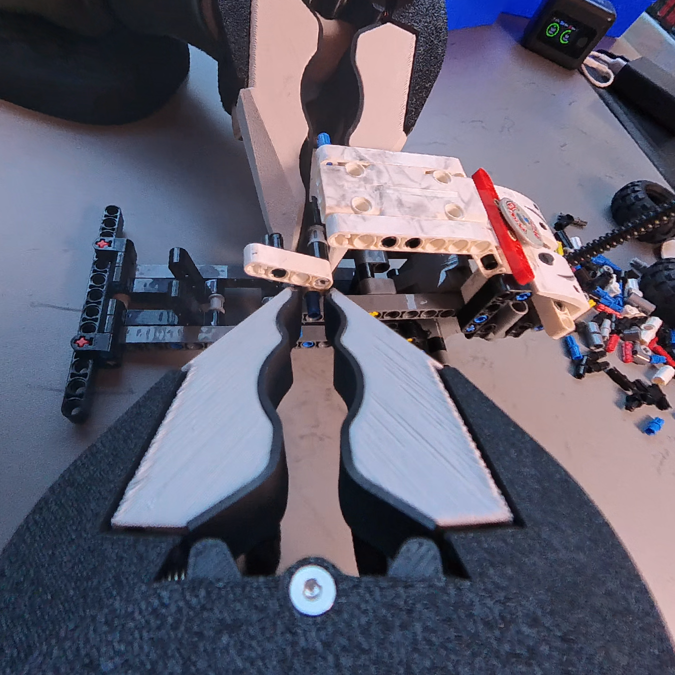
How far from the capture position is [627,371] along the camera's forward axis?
258 mm

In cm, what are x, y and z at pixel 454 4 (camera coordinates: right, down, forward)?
(11.7, -33.8, 40.9)

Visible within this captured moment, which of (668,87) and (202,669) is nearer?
(202,669)

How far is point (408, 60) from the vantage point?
0.16m

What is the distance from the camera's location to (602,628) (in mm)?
54

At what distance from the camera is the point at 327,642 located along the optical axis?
0.05 meters

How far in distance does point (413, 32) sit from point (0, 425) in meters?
0.22

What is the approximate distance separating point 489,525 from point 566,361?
0.694 feet

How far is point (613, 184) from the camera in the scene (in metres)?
0.38

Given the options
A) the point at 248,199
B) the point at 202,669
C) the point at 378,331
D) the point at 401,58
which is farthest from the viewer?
the point at 248,199

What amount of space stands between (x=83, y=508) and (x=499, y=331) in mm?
144

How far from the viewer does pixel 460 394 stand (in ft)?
0.30

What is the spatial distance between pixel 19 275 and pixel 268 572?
159 millimetres

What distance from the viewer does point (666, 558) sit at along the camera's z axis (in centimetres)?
20.0

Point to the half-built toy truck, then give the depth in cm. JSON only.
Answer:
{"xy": [398, 246], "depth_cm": 13.1}

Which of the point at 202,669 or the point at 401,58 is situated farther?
the point at 401,58

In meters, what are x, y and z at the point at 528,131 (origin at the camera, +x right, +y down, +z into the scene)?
(0.176, -0.191, 0.380)

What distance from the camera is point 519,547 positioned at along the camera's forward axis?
0.205 ft
